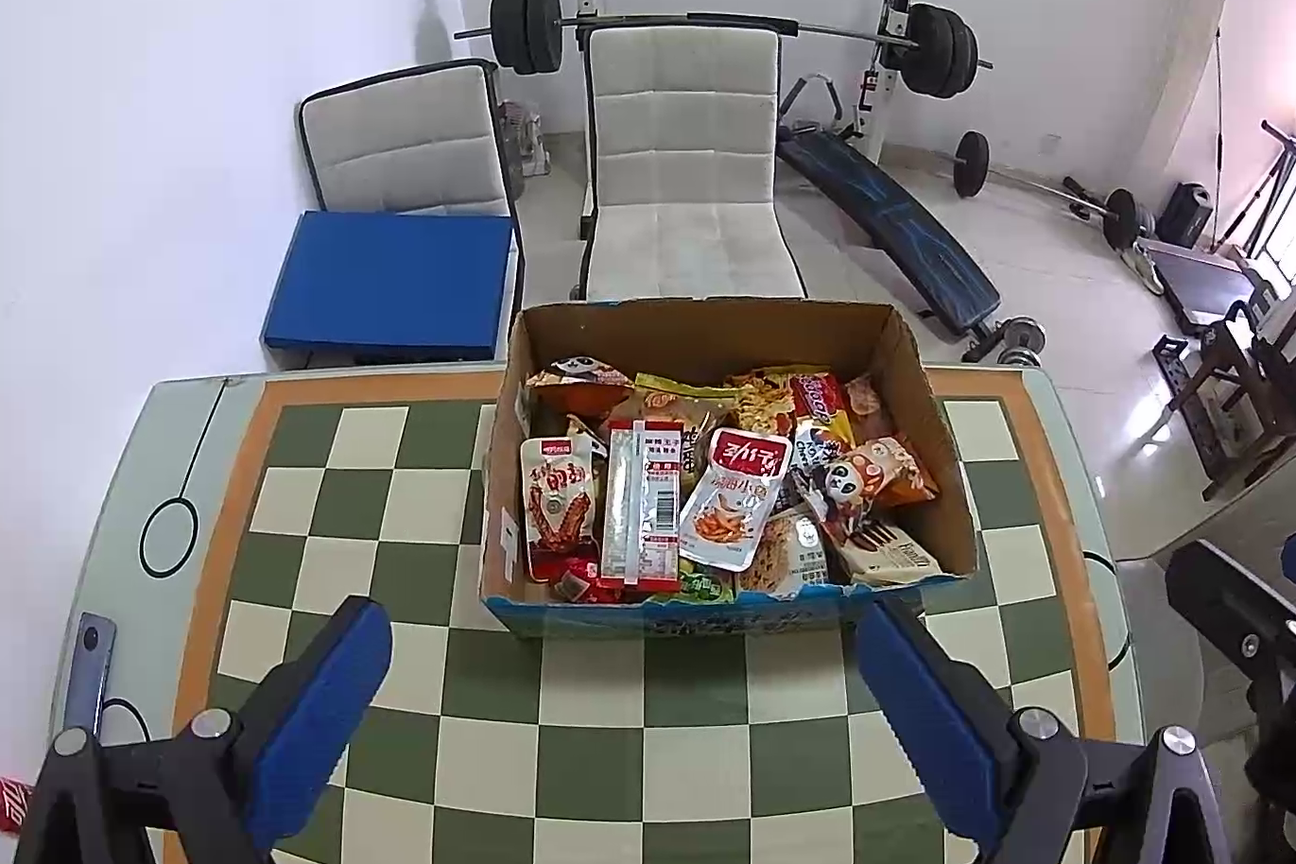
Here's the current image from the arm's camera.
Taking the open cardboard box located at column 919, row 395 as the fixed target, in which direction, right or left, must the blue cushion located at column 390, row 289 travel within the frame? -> right
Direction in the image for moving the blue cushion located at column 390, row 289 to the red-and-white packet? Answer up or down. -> down
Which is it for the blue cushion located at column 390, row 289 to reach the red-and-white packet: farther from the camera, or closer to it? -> closer
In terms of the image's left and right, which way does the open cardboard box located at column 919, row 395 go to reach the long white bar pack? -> left
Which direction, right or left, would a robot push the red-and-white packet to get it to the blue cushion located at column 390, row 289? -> left
